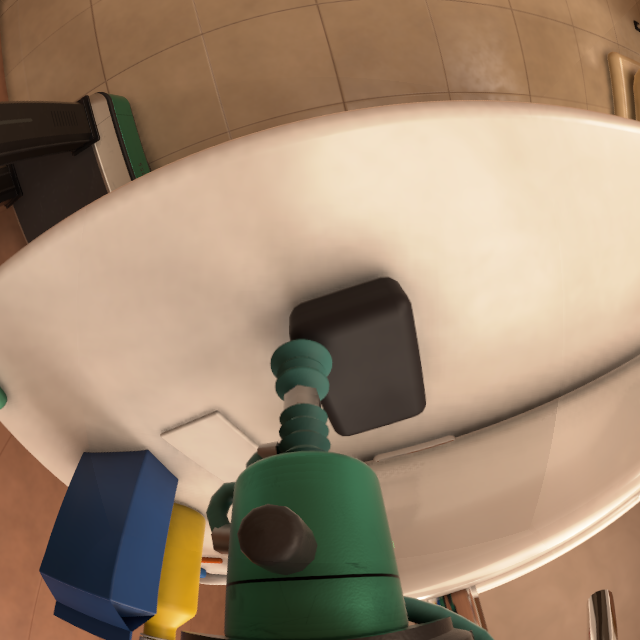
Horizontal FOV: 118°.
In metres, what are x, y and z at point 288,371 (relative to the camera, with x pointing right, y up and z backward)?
(-0.011, -0.018, -0.107)

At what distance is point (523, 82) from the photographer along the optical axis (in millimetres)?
712

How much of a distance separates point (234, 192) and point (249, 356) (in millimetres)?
86

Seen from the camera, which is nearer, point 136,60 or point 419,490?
point 419,490

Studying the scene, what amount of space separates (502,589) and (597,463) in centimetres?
255.6

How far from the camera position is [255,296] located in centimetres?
14.6

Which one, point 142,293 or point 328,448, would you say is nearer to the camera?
point 328,448

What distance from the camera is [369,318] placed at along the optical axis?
4.84 inches

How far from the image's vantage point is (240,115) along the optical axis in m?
0.776

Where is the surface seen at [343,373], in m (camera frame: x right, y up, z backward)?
(0.010, -0.024, -0.136)

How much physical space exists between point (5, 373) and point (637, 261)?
1.716ft

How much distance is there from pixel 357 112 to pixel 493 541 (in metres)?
0.243

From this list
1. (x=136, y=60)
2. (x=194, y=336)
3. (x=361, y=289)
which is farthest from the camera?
(x=136, y=60)

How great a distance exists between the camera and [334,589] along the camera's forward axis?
0.040 m

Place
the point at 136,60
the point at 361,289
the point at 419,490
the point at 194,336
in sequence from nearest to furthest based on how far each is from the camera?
the point at 361,289
the point at 194,336
the point at 419,490
the point at 136,60

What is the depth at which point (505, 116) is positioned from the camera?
104 mm

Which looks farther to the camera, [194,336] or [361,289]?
[194,336]

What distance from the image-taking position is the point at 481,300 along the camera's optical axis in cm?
15.7

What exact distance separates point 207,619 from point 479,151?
80.56 inches

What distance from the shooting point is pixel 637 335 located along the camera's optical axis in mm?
194

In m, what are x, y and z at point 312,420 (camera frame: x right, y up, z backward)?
(-0.002, -0.030, -0.090)

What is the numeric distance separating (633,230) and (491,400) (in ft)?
0.573

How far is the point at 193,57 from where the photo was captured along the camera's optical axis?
2.129 ft
